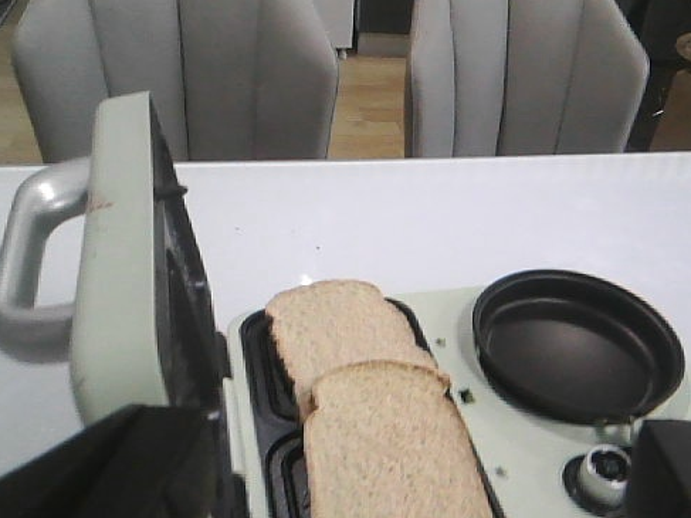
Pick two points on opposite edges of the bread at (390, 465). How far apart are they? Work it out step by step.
Physical size ≈ 10.2 cm
Edge pixels: (309, 472), (475, 458)
Size in pixels = sqrt((475 - 309)^2 + (472 - 458)^2) = 167 px
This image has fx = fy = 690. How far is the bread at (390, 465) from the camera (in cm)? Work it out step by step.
Depth = focal length * physical size / size in pixels = 690 * 10.2 / 167 = 42.1 cm
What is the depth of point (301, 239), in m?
0.73
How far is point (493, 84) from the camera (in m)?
1.35
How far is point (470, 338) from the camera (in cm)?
54.6
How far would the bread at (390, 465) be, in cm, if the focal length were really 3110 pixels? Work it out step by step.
Depth = focal length * physical size / size in pixels = 3110 * 10.2 / 167 = 190.0 cm
